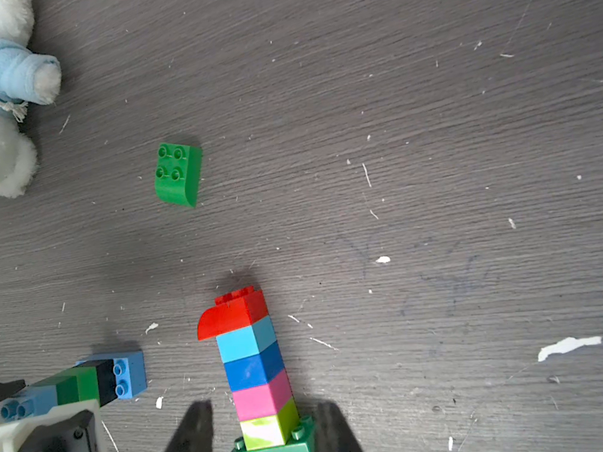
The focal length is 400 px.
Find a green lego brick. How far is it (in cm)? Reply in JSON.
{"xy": [178, 166], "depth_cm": 33.5}
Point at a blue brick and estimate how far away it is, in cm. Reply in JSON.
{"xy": [250, 371], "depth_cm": 28.7}
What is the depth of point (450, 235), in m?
0.26
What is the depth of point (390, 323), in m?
0.28
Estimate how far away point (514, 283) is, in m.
0.25
